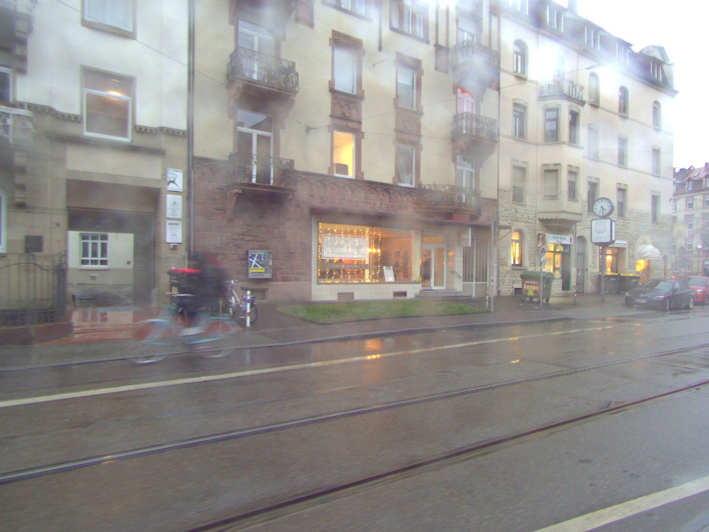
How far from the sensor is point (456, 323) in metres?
13.4

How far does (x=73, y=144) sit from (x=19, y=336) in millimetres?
7616

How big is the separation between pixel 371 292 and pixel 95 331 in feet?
40.9

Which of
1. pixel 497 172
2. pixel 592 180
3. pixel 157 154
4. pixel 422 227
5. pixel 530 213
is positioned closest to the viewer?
pixel 157 154

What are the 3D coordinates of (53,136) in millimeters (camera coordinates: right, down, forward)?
(-8965, -3705, 13792)

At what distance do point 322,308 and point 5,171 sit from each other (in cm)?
971

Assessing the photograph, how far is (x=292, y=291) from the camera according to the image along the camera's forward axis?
18.5 m

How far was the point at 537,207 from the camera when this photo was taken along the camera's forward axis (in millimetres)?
27195

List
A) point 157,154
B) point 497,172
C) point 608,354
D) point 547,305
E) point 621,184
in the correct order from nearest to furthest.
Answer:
point 608,354 → point 157,154 → point 547,305 → point 497,172 → point 621,184

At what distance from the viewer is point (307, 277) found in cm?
1887

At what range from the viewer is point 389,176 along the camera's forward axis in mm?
21259

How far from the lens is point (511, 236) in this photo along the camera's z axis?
88.1 ft

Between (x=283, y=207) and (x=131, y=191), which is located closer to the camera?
(x=131, y=191)

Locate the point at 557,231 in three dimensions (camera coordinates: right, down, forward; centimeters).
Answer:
(1237, -203, 2845)

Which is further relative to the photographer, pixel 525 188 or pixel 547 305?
pixel 525 188

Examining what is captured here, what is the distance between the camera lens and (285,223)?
18.3m

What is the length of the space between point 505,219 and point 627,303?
7.23 meters

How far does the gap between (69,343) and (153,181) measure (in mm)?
7821

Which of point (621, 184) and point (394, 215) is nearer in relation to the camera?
point (394, 215)

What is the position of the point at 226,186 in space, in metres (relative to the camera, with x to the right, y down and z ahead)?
(-4.60, -2.76, 16.78)

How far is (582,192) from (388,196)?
16.1m

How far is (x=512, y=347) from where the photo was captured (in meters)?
9.20

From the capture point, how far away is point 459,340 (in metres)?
10.1
